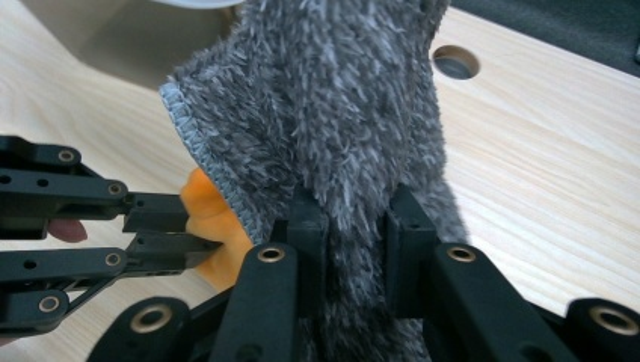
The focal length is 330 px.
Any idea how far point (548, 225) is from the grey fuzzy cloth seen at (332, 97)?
26.2 cm
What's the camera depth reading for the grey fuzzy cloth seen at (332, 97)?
7.9 cm
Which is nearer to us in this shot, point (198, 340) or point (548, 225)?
point (198, 340)
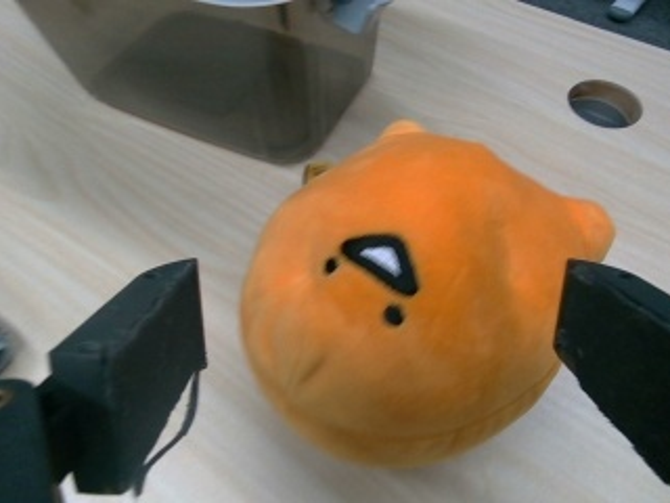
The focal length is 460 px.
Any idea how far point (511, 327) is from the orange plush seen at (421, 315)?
3.1 cm
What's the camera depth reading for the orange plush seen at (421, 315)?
13.0 cm
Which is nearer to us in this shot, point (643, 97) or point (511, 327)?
point (511, 327)
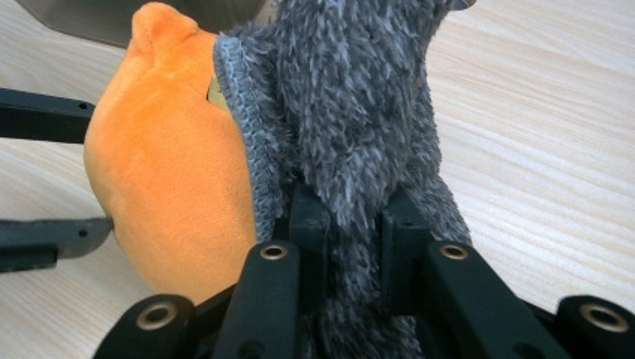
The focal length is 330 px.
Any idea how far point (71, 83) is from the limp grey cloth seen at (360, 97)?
29.0 cm
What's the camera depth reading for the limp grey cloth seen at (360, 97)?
7.8 cm
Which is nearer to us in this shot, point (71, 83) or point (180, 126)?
point (180, 126)
